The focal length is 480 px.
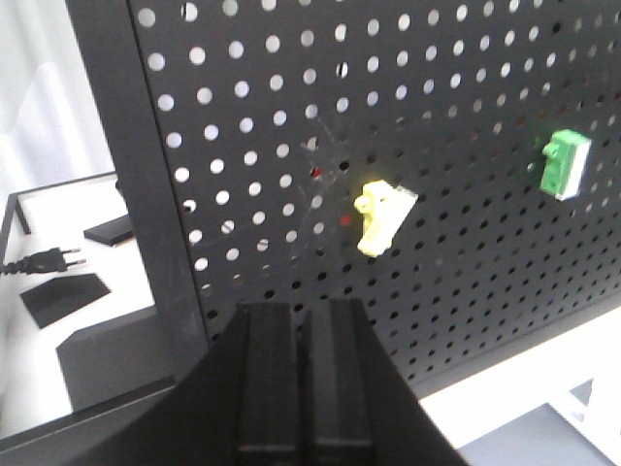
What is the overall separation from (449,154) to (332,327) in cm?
18.9

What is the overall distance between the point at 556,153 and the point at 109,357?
0.296m

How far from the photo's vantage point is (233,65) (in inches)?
7.82

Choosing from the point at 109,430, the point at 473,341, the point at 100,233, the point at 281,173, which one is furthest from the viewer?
the point at 100,233

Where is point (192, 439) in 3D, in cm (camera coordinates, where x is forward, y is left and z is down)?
(6.6, 1.5, 3.1)

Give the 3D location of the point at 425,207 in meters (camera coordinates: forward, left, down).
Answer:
(0.273, -0.072, -0.003)

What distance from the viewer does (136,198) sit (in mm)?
205

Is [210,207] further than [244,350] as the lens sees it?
Yes

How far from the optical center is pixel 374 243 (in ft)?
0.815

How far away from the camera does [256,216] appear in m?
0.233

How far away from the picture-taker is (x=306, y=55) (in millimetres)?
209

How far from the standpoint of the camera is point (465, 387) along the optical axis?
14.57 inches

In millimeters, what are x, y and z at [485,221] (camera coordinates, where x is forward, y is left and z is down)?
(301, -116, 5)

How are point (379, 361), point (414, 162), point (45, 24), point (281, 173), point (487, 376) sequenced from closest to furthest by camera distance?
point (379, 361), point (281, 173), point (414, 162), point (487, 376), point (45, 24)

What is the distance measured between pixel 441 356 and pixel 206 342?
178 millimetres

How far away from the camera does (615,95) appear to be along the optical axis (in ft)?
0.999

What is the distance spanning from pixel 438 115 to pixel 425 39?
40 millimetres

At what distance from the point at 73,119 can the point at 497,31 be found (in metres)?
0.843

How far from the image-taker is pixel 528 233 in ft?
1.050

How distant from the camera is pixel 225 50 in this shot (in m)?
0.195

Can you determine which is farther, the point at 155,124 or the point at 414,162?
the point at 414,162

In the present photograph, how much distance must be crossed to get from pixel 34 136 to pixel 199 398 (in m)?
0.939

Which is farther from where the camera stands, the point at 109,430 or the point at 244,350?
the point at 109,430
